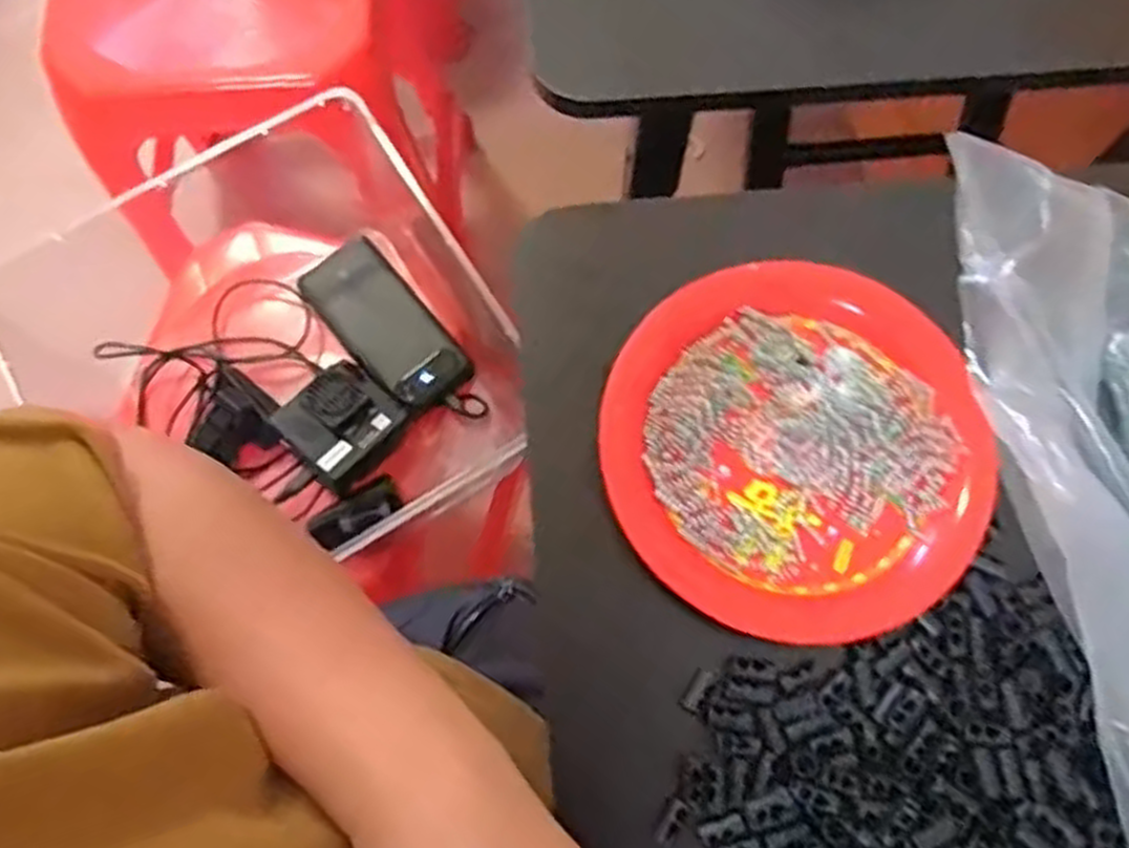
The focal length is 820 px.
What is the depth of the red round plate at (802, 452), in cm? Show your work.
Edges: (598, 452), (996, 452)
True size ≈ 17.6 cm
Size in pixels = 996 − 598 = 398 px
Distance from the camera = focal length × true size / size in pixels = 820 × 17.6 / 398 = 36.3 cm
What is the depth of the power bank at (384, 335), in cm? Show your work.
Edges: (326, 257), (445, 398)
True size ≈ 15.2 cm
Size in pixels = √((445 − 326)² + (398 − 257)²) = 185 px
Distance from the camera = focal length × true size / size in pixels = 820 × 15.2 / 185 = 67.4 cm
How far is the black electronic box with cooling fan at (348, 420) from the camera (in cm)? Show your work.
Edges: (300, 463), (381, 388)
True size ≈ 8.3 cm
Size in pixels = √((381 − 300)² + (463 − 388)²) = 110 px
Distance from the camera = focal length × true size / size in pixels = 820 × 8.3 / 110 = 61.9 cm
